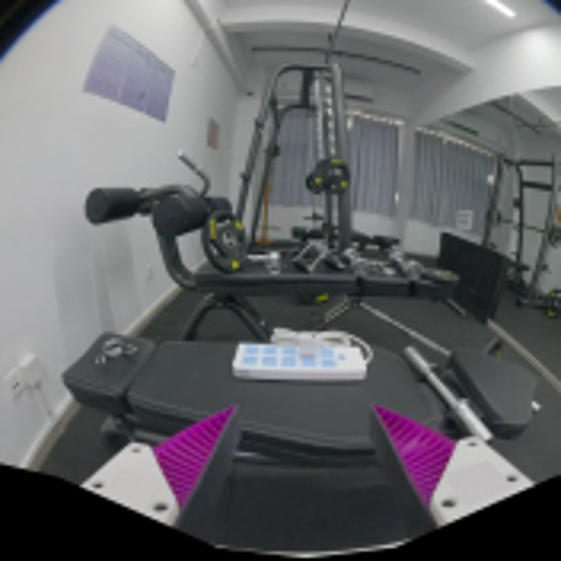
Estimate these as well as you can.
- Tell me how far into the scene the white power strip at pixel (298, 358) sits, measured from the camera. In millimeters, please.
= 616
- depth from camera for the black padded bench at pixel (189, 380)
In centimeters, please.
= 56.6
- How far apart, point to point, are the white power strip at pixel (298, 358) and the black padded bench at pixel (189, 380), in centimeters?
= 25.2
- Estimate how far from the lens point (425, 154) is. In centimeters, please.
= 428.8
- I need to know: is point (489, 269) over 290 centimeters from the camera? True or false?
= False.
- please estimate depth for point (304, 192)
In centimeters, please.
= 463.7
